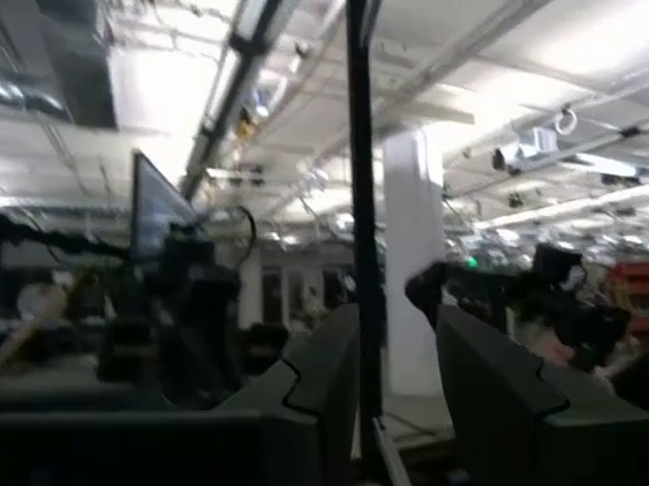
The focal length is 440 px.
### Need the closer of the surface at (469, 159) and the surface at (438, 122) to the camera.
the surface at (438, 122)

### Between the surface at (544, 172) and the surface at (491, 72), how far is it, in feet? No need to be exact.
6 feet

### What's the depth of the surface at (544, 172) in this frame, in feet? No need to be exact.
14 feet

### Determine the distance from the surface at (191, 77) to the surface at (463, 76). [feet] No need to be exact.
7 feet

### What's the z-distance of the surface at (191, 77) from the camera, in feet? No need to be exact.
11 feet

### From the camera's point of view, is the surface at (488, 142) or the surface at (463, 76) farther away?
the surface at (488, 142)

### Any idea how far the surface at (469, 159) is from the surface at (438, 122), in feet? No need to be exact.
3 feet

### Along the viewing direction, how far away is the surface at (491, 72), in feet? No need to be exact.
10 feet

